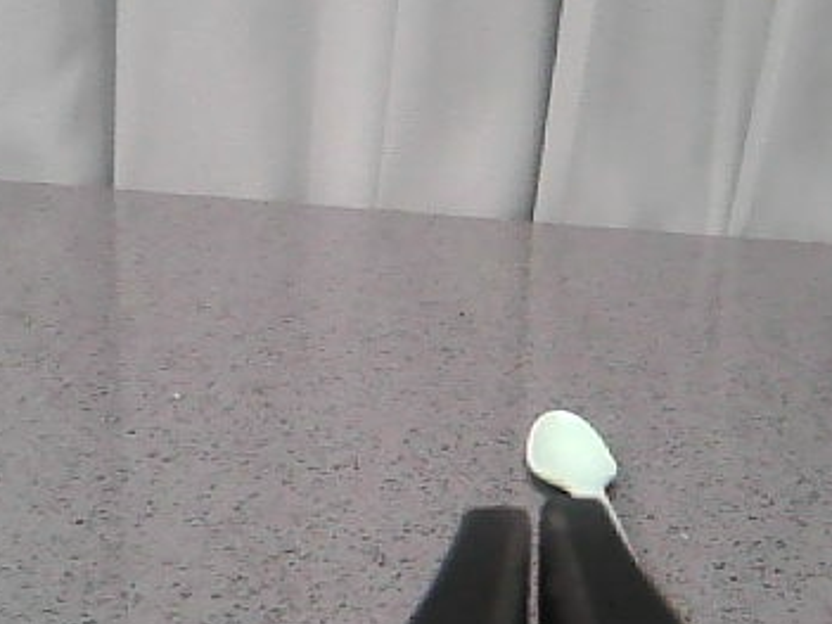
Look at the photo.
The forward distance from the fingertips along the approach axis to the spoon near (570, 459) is 10.6 in.
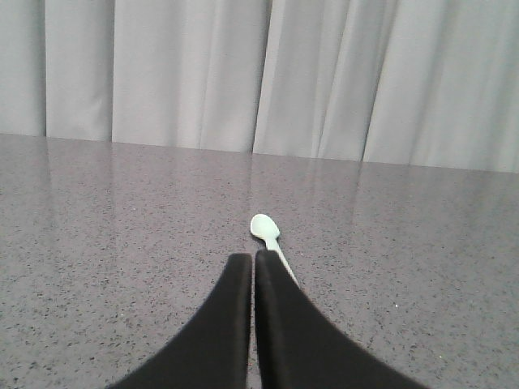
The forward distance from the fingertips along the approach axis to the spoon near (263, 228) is 11.3 in.
